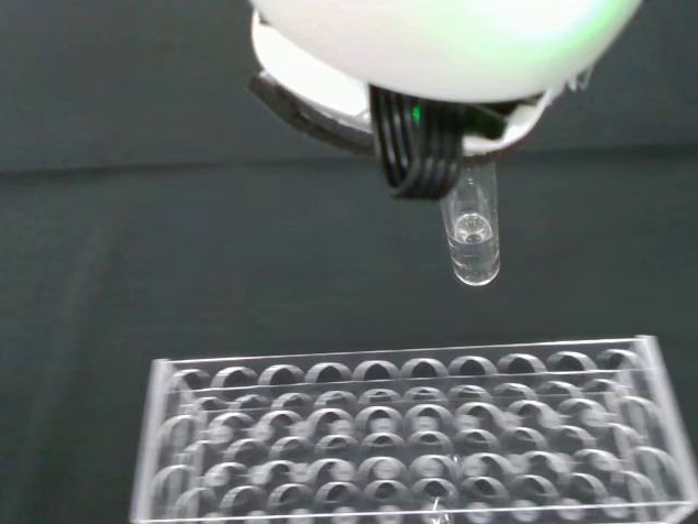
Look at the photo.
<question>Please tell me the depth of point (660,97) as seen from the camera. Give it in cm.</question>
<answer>52.5 centimetres</answer>
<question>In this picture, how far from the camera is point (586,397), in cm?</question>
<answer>38.8 centimetres</answer>
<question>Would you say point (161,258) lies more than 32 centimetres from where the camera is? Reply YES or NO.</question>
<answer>YES</answer>
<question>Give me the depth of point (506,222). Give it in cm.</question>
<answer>46.8 centimetres</answer>
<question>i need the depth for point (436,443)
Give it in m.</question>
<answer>0.380 metres</answer>
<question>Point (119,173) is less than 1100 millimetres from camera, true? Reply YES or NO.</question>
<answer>YES</answer>
